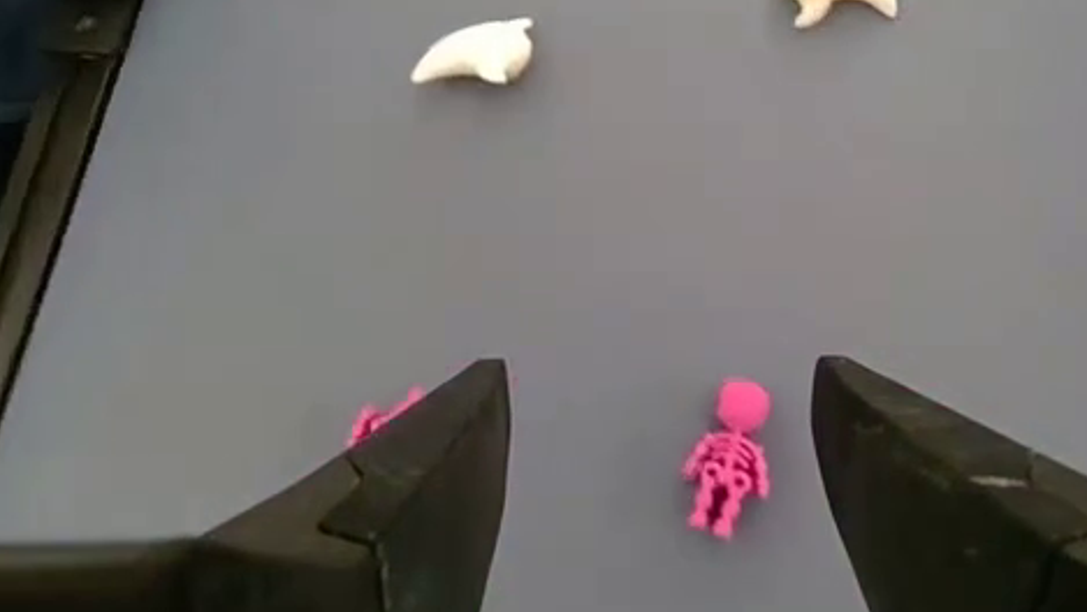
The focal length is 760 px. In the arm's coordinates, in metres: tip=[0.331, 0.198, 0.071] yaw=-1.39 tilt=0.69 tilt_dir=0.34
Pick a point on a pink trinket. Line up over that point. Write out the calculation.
Pink trinket: at (724, 467)
Going straight down, the gripper lands at: (678, 456)
Offset right in the picture: about 0.010 m
Offset up in the picture: about -0.004 m
Picture right, in the arm's axes = (cos(yaw), sin(yaw)) = (cos(-1.39), sin(-1.39)) = (0.180, -0.984)
Picture up, in the arm's axes = (-sin(yaw), cos(yaw)) = (0.984, 0.180)
Move = offset right * picture right + offset up * picture up = 0.010 * (0.180, -0.984) + (-0.004) * (0.984, 0.180) = (-0.002, -0.011) m
Goal = tip + move = (0.331, 0.198) + (-0.002, -0.011) = (0.329, 0.187) m
Distance to move = sqrt((-0.002)^2 + (-0.011)^2) = 0.011 m
Lined up before the move (within 0.02 m)? 0.011 < 0.02, so yes
